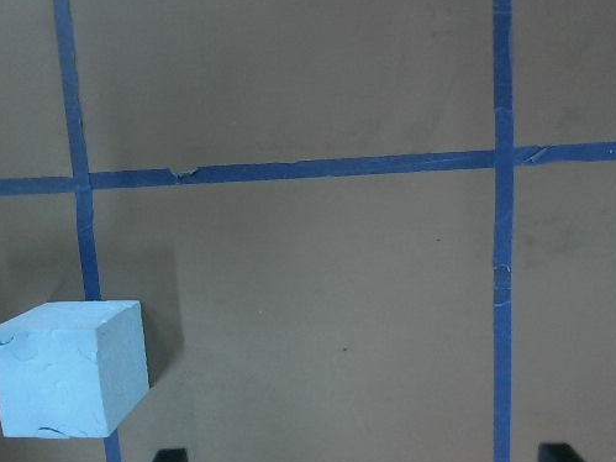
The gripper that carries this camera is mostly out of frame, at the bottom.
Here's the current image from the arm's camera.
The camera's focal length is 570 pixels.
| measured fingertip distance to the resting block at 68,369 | 20.1 centimeters |
